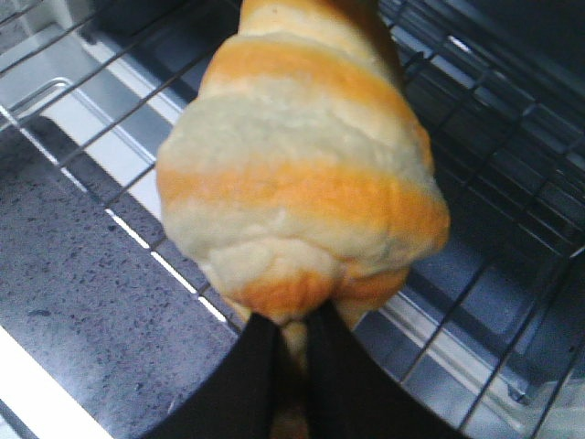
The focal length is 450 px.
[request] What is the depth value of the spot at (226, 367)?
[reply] About 8.2 centimetres
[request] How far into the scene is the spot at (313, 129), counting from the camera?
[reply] About 11.5 centimetres
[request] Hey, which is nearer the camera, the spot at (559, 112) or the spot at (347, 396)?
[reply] The spot at (347, 396)
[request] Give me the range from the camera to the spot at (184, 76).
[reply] About 22.7 centimetres
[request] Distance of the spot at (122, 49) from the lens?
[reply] About 22.7 centimetres
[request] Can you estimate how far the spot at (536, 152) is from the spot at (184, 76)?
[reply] About 19.4 centimetres
